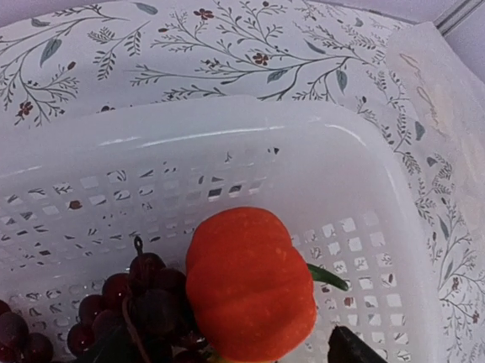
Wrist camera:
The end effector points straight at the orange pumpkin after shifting 8 mm right and 11 mm up.
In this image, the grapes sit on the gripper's left.
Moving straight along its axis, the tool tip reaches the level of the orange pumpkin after 22 mm.
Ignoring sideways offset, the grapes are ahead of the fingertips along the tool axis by 15 mm.
